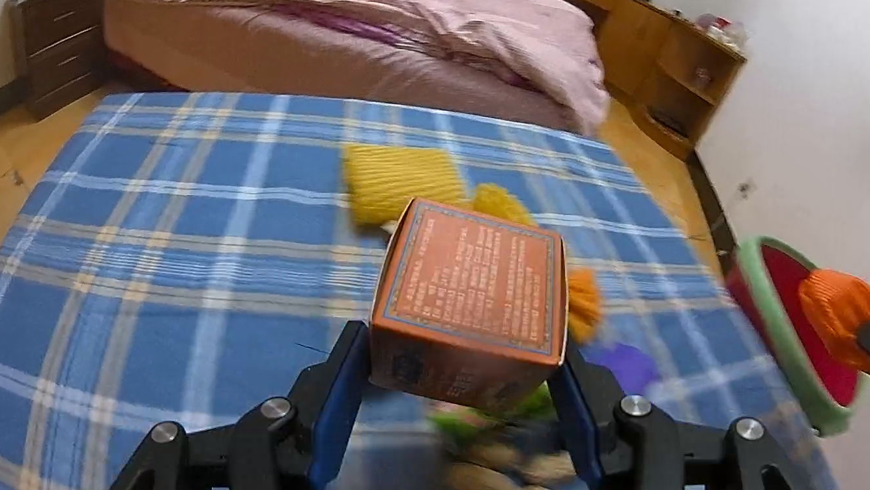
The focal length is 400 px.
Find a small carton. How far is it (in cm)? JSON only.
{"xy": [471, 295], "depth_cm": 9.7}
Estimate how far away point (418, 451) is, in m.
0.149
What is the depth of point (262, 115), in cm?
29.9
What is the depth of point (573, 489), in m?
0.150
